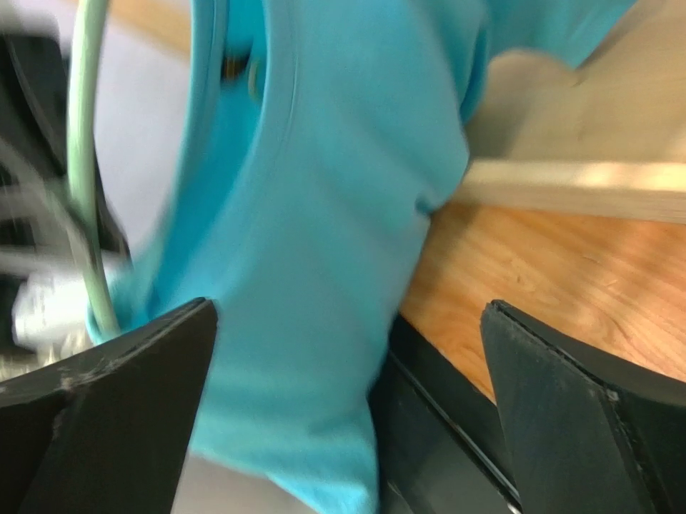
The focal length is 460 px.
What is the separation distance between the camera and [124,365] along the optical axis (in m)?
0.09

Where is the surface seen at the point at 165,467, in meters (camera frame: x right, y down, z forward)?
(-0.043, 0.051, 0.112)

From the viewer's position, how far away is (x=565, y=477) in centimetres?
8.9

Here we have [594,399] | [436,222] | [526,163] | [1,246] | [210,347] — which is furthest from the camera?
[436,222]

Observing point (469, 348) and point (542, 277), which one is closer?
point (542, 277)

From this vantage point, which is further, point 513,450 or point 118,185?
point 118,185

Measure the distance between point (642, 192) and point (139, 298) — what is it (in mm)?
262

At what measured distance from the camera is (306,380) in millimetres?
298

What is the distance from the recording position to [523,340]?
110 mm

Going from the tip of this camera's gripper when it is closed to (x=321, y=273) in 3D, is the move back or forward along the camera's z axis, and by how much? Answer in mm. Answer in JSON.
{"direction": "forward", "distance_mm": 128}

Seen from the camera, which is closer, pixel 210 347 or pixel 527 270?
pixel 210 347

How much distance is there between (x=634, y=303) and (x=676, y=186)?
7.8 cm

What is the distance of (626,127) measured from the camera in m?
0.30

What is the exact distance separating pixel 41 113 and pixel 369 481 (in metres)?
0.31

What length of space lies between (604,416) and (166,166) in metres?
0.70

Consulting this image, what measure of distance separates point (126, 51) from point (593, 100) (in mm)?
555

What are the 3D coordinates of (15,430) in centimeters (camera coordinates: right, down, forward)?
(-4.4, 2.4, 6.2)

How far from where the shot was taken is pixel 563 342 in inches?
3.97

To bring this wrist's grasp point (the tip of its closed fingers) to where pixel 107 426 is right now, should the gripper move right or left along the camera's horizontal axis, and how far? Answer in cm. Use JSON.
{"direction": "left", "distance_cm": 4.5}

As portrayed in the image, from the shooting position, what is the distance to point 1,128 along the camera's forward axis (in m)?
0.18

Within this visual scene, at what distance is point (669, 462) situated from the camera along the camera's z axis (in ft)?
0.20

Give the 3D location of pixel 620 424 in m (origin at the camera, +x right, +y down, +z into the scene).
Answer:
(0.043, 0.026, 0.071)

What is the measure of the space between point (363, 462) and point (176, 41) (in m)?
0.50

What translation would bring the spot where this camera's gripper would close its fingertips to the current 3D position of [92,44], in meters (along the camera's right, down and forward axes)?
(-0.091, -0.093, 0.015)

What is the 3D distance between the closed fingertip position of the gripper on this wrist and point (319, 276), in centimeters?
12.9

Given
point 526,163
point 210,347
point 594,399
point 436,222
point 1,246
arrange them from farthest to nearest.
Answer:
1. point 436,222
2. point 526,163
3. point 1,246
4. point 210,347
5. point 594,399

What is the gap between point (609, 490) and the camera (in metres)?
0.07
